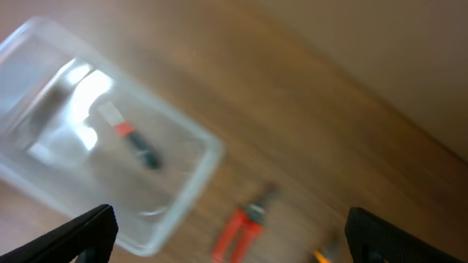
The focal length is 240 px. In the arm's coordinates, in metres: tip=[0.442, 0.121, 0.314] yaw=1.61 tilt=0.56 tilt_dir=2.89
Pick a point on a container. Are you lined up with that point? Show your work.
Container: at (72, 158)
Where the gripper would land: (198, 169)
Gap right in the image ≈ -0.211 m
Gap up in the image ≈ 0.018 m
Image right, in the arm's axes = (cos(yaw), sin(yaw)) = (cos(1.61), sin(1.61)) = (-0.039, 0.999)
Image up, in the arm's axes = (-sin(yaw), cos(yaw)) = (-0.999, -0.039)
Move = gap right × image right + gap up × image up = -0.211 × (-0.039, 0.999) + 0.018 × (-0.999, -0.039) = (-0.010, -0.211) m
Target = tip + move = (0.442, 0.121) + (-0.010, -0.211) = (0.432, -0.090) m
Length of the move = √((-0.010)² + (-0.211)²) = 0.211 m
Lined up (within 0.02 m)? 0.211 ≥ 0.02, so no
